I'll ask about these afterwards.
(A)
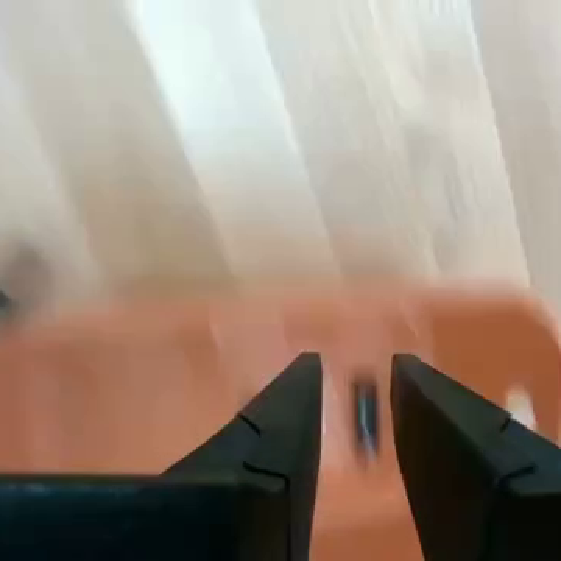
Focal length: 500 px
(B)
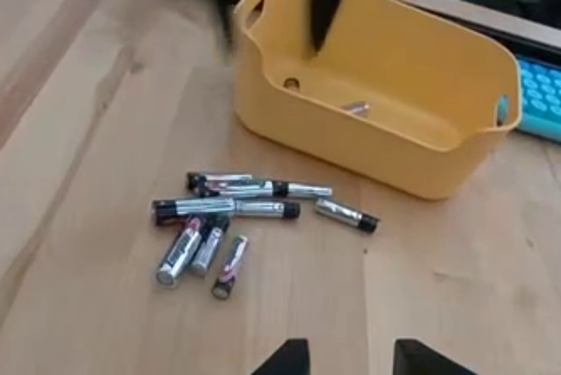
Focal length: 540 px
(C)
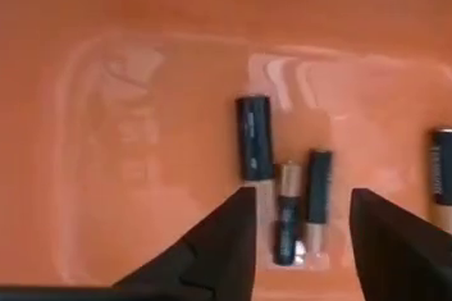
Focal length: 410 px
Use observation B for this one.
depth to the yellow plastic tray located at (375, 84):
19.3in.
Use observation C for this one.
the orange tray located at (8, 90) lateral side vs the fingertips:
Left.
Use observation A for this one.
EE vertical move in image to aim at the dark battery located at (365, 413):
Down.
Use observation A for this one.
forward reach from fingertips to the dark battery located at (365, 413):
4.3in.
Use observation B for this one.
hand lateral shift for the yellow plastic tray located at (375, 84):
Right by 2.2in.
